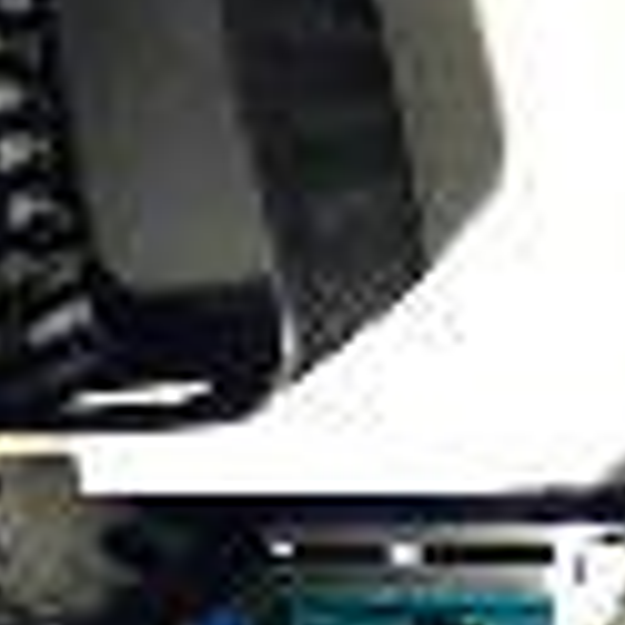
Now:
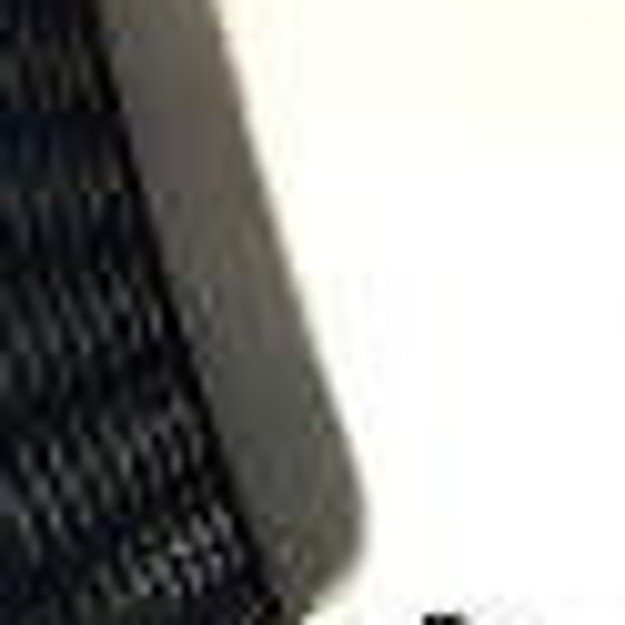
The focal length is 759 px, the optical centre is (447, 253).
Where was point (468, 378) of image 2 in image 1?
[583, 55]
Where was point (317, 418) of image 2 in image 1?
[481, 95]
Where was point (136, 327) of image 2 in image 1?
[369, 37]
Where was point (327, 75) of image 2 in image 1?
out of view
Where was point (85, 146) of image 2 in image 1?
out of view
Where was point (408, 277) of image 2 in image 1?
[552, 2]
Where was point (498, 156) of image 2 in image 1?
out of view
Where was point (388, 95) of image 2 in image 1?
out of view
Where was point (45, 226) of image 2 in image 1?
out of view
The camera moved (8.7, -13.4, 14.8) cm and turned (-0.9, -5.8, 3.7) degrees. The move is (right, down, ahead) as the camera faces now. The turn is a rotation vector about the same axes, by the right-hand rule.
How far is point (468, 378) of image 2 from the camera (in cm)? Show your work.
In image 1: (583, 55)
Lens distortion: small
With the camera's turn undone = (583, 55) rotated by (0.9, 5.8, -3.7) degrees = (651, 26)
Parallax in y = 26 - 378 = -352 px
Pixels from centre = 26 - 253 = -227 px
Depth = (focal length * move down - pixels from centre * move ahead) / parallax = (759 * (-13.4) - (-227) * 14.8) / (-352) = (-10170.6 - (-3359.6)) / (-352) = -6811 / (-352) = 19.3 cm
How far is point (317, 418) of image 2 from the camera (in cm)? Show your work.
In image 1: (481, 95)
Lens distortion: small
With the camera's turn undone = (481, 95) rotated by (0.9, 5.8, -3.7) degrees = (548, 77)
Parallax in y = 77 - 418 = -341 px
Pixels from centre = 77 - 253 = -176 px
Depth = (focal length * move down - pixels from centre * move ahead) / parallax = (759 * (-13.4) - (-176) * 14.8) / (-341) = (-10170.6 - (-2604.8)) / (-341) = -7565.8 / (-341) = 22.2 cm
